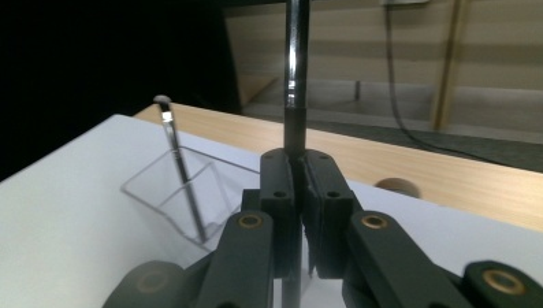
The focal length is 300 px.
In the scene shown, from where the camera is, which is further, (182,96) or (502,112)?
(502,112)

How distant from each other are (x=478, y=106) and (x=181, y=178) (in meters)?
1.66

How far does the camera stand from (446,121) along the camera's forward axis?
4.536 feet

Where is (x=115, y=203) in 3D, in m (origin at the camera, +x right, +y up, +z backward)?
(-0.198, -0.063, -0.372)

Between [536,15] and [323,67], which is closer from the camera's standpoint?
[536,15]

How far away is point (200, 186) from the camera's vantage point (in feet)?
0.76

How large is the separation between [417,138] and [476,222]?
124.6cm

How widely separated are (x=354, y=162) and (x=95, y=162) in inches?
15.56

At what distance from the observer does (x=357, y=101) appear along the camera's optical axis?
1761 millimetres

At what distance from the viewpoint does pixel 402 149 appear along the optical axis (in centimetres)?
38.1

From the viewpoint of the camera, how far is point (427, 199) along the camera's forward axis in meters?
0.31

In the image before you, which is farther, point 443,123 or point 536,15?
point 443,123

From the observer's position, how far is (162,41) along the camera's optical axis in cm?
110.3

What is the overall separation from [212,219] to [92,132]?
430 millimetres

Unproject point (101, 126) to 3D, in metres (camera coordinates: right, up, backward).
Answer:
(-0.327, 0.053, -0.564)

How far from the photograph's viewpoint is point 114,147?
48.8cm

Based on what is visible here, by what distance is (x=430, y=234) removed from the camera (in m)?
0.26

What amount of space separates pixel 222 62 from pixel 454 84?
3.231 ft

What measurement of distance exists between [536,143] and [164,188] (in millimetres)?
1534

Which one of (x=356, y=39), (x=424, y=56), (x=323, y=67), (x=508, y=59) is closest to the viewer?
(x=508, y=59)

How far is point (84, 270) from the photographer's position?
0.30 meters

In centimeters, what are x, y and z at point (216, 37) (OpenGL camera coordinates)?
(-23.0, 48.8, -124.2)

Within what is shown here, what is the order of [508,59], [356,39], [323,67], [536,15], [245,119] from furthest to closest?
1. [323,67]
2. [356,39]
3. [508,59]
4. [536,15]
5. [245,119]
